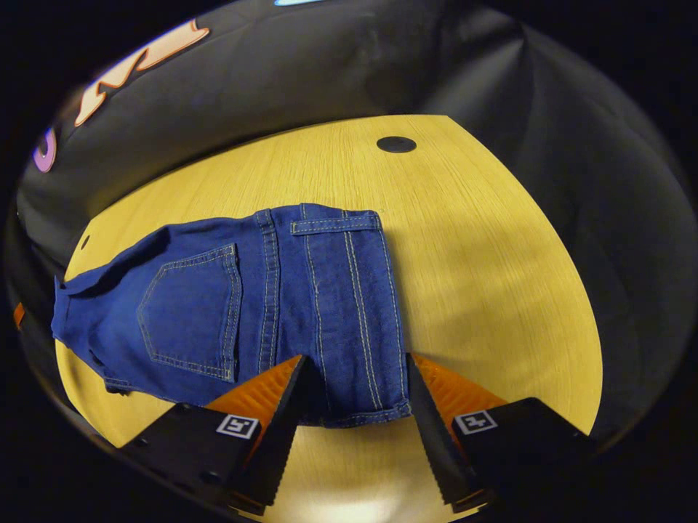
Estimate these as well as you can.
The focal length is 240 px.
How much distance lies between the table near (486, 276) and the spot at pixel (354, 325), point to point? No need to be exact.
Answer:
Roughly 10 centimeters.
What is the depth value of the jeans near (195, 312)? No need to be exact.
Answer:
Roughly 14 centimeters.
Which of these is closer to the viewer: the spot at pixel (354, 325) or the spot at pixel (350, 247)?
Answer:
The spot at pixel (354, 325).
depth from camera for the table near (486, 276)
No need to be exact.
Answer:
Roughly 14 centimeters.
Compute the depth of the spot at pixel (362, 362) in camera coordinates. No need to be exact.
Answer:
Roughly 11 centimeters.
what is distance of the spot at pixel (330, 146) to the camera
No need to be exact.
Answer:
Roughly 24 centimeters.
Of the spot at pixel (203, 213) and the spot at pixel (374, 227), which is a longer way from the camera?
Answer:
The spot at pixel (203, 213).
